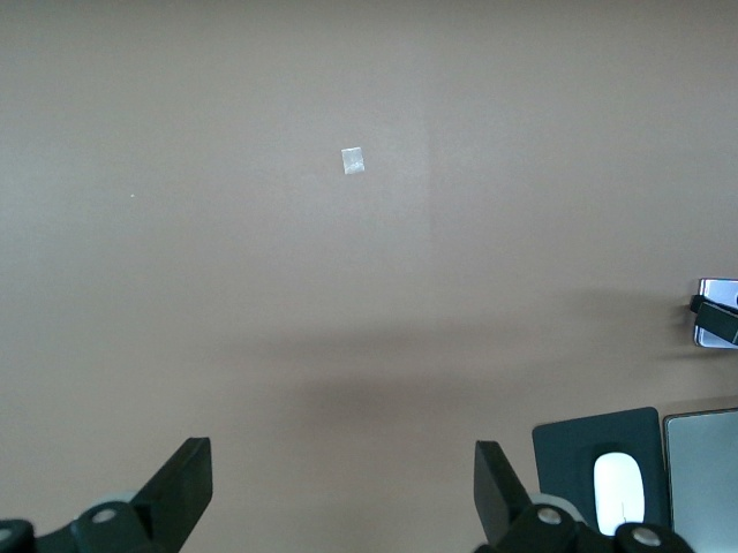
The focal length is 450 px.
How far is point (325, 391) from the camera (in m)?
0.57
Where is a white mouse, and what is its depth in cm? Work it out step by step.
Location: (618, 487)
Opposite edges: (594, 495), (642, 490)
Size in pixels = √((642 − 594)² + (495 − 490)²) = 48 px
Physical size ≈ 6.0 cm
Depth = focal length × physical size ÷ size in pixels = 450 × 6.0 ÷ 48 = 56.2 cm
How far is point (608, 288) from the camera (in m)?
0.55
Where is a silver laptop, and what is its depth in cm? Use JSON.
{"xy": [703, 454], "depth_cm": 56.1}
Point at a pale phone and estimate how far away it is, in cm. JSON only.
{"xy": [721, 290], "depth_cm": 54.1}
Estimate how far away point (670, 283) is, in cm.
54.9
